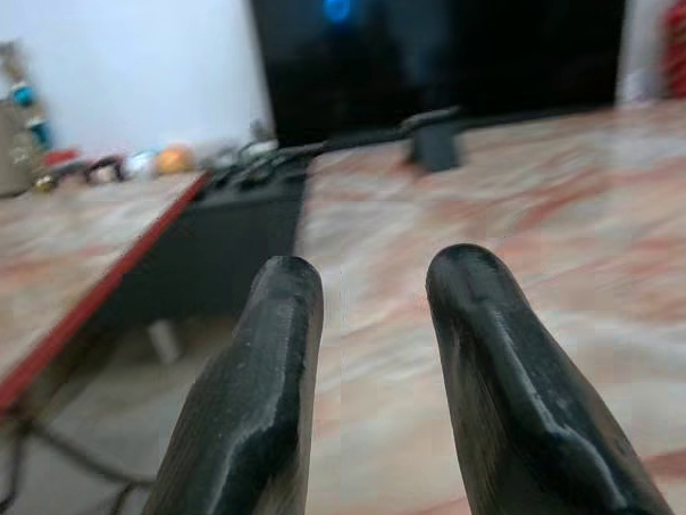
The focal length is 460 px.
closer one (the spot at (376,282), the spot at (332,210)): The spot at (376,282)
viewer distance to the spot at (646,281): 0.329 m
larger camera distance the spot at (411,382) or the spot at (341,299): The spot at (341,299)
